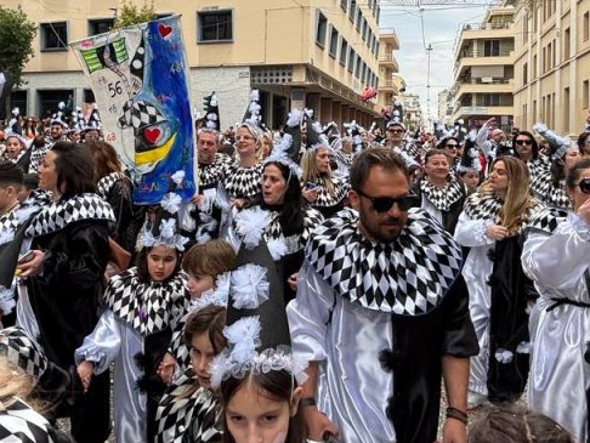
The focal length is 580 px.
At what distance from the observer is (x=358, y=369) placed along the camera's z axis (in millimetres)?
2696

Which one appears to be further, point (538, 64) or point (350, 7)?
point (538, 64)

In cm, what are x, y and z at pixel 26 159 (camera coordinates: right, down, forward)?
(-230, -54, 477)

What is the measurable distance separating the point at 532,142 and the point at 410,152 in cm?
507

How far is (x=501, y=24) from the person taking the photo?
71489 millimetres

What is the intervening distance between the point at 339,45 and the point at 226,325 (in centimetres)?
3032

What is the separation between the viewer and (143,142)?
178 inches

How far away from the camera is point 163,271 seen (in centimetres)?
341

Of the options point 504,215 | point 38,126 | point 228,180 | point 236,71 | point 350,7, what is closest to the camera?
point 504,215

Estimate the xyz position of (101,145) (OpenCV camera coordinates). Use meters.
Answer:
(-1.80, -0.72, 5.20)

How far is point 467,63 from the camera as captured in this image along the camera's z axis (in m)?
69.8

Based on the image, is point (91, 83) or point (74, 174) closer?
point (74, 174)

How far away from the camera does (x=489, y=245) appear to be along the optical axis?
16.0 ft

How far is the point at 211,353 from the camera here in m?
2.46

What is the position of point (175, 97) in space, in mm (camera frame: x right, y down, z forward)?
(-972, -1008, 4520)

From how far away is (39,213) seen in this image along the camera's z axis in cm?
372

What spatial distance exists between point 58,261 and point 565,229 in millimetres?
2868

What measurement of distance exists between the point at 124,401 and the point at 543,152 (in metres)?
6.89

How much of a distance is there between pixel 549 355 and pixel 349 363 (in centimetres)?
123

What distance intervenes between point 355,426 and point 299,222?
173 cm

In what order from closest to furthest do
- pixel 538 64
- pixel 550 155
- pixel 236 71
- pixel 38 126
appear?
pixel 550 155
pixel 38 126
pixel 236 71
pixel 538 64

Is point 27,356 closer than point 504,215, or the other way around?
point 27,356

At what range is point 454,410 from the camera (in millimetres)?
2650
